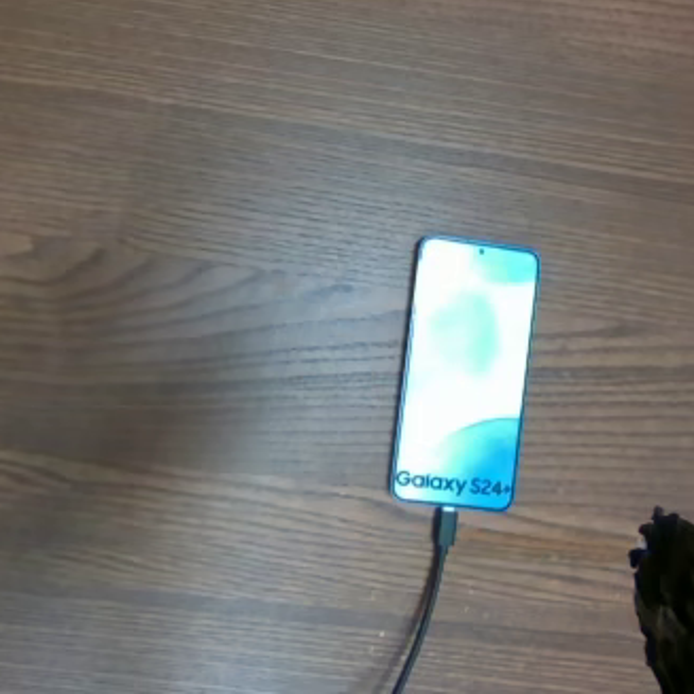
Can you estimate how wide the phone actually is?
7.5 cm.
Length of the phone (longest side)?
15.6 cm.
Estimate depth: the phone.
41.2 cm.
